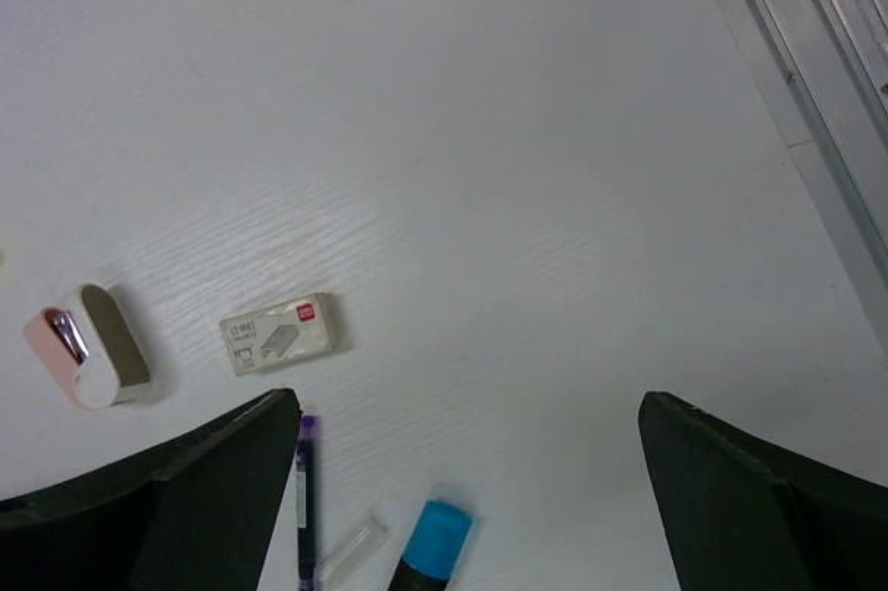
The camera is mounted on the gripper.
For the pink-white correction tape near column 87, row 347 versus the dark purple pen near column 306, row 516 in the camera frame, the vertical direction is up.
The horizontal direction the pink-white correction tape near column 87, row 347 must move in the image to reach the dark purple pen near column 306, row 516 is right.
